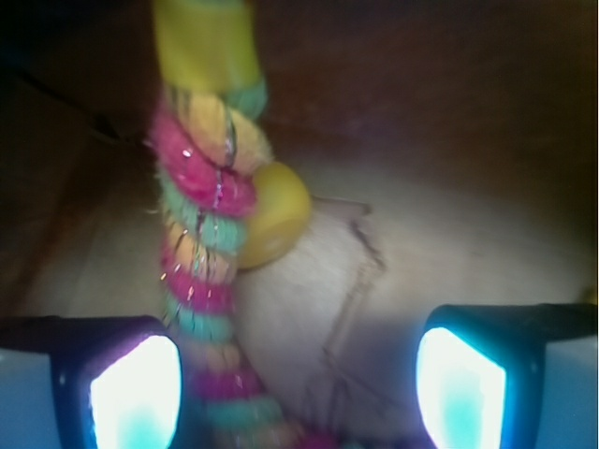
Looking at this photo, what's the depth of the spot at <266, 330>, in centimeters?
10.1 centimeters

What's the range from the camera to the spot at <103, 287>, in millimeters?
105 millimeters

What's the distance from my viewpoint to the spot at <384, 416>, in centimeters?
9.1 centimeters

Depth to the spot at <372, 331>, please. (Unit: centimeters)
9.9 centimeters

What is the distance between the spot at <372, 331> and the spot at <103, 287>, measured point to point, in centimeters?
9.3 centimeters

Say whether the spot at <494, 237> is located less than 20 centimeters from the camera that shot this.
yes

